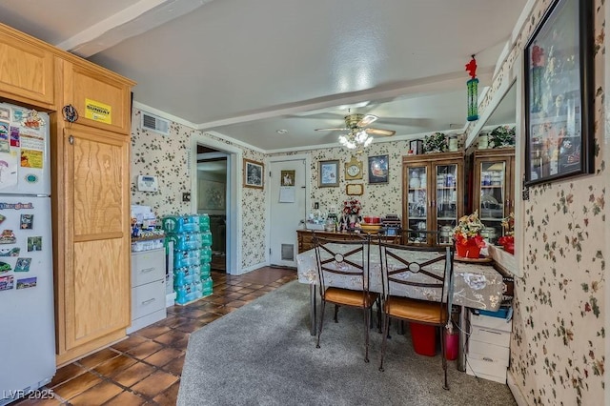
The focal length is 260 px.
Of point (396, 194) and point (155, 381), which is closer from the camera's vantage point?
point (155, 381)

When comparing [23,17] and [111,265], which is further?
[111,265]

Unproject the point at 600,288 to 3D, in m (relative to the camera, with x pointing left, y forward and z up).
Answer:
(-1.00, 0.88, -0.29)

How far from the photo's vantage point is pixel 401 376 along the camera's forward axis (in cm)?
183

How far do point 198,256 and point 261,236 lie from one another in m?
1.86

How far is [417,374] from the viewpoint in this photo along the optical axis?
1.87m

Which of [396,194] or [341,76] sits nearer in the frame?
[341,76]

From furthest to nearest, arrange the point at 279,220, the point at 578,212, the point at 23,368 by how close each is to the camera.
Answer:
the point at 279,220 > the point at 23,368 > the point at 578,212

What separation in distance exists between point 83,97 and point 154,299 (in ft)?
6.51

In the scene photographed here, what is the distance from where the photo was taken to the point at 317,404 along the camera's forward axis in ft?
5.15

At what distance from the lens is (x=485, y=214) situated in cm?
232

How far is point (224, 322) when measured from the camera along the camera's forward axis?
268cm

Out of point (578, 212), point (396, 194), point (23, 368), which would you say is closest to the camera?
point (578, 212)

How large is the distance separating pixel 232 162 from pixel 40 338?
3.38 meters

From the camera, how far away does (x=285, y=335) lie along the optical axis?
2414 mm

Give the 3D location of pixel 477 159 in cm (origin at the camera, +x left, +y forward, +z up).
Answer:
(-185, 277, 46)

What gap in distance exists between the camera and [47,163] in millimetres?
1762

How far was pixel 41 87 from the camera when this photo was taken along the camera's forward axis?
177 cm

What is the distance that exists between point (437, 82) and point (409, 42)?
0.73 m

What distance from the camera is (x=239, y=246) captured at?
4613mm

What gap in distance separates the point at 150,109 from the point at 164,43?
149 cm

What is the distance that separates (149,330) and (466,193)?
392 centimetres

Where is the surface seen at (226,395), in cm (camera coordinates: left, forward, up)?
(50, 164, -122)
